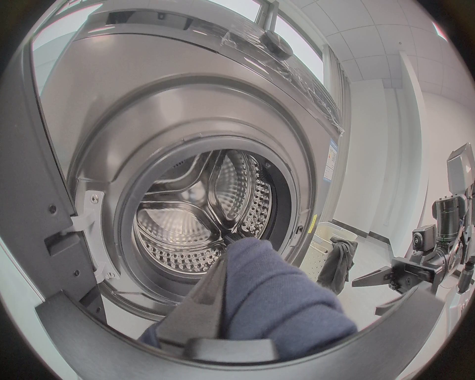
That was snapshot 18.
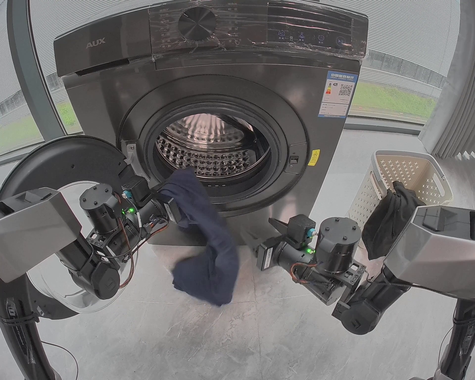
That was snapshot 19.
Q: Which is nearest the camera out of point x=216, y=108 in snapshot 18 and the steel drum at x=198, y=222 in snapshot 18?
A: point x=216, y=108 in snapshot 18
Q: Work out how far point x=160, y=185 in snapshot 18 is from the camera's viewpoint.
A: 37.7 cm
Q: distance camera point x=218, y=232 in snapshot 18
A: 53.2 cm
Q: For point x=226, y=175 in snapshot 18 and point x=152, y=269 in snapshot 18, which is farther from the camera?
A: point x=226, y=175 in snapshot 18
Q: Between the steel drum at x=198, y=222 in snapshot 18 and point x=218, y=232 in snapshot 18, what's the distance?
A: 10.6 cm
